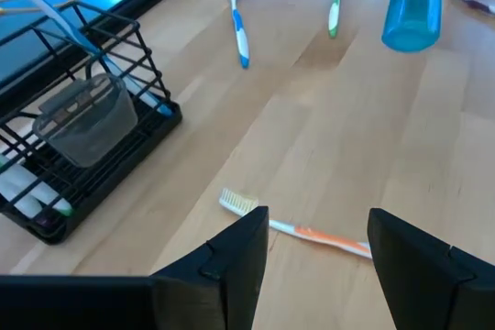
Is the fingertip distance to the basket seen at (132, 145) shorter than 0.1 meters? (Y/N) N
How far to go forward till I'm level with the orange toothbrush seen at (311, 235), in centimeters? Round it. Looks like 10 centimeters.
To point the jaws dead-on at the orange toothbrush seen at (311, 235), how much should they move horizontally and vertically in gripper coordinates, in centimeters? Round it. It's 1 centimeter right and 7 centimeters down in the gripper's frame.
